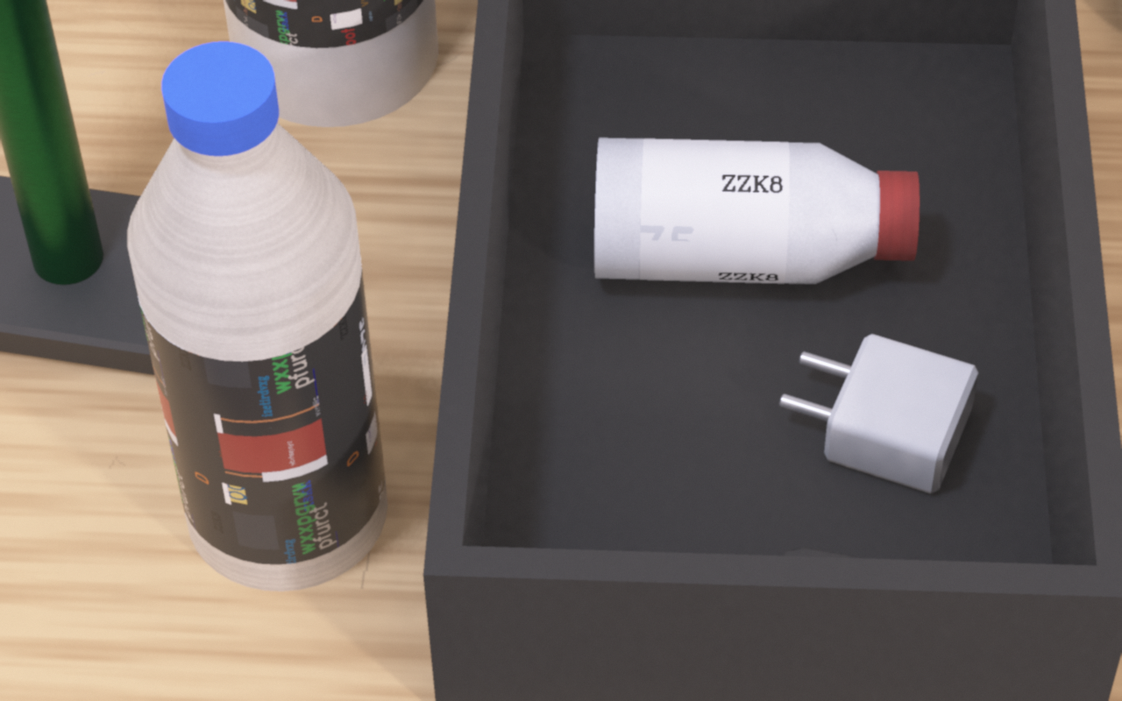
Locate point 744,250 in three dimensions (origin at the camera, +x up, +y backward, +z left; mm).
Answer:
(33, -888, -61)

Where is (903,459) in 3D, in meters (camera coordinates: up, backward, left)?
(-0.035, -0.852, -0.108)

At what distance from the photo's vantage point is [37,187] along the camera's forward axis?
868 mm

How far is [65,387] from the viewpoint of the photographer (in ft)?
2.947

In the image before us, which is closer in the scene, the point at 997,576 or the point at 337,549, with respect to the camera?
the point at 997,576

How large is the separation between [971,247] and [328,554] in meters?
0.252

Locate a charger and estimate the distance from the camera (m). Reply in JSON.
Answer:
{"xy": [894, 411], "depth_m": 0.855}

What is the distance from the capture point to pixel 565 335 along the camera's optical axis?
35.65 inches

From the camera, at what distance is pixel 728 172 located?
887mm

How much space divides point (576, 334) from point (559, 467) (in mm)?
56

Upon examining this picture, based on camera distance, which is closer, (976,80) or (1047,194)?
(1047,194)

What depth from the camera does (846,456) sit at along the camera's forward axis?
0.862 meters

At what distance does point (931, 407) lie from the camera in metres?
0.855

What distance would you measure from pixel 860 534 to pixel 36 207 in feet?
0.941

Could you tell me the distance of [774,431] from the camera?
0.879 m

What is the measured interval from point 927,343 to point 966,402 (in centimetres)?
4.5

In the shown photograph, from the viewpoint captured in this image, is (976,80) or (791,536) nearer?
(791,536)

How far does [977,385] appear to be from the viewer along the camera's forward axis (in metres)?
0.889
